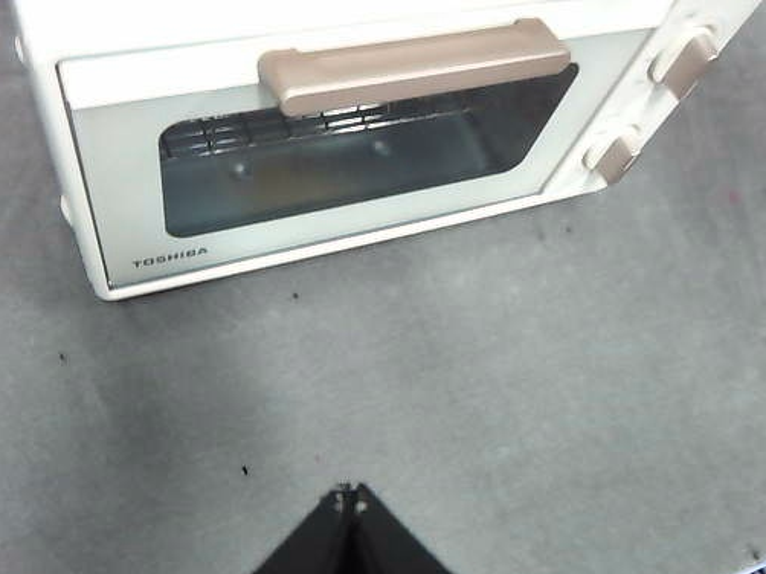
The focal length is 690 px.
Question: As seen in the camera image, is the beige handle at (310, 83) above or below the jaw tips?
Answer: Above

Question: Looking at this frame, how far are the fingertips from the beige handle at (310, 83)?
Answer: About 0.193 meters

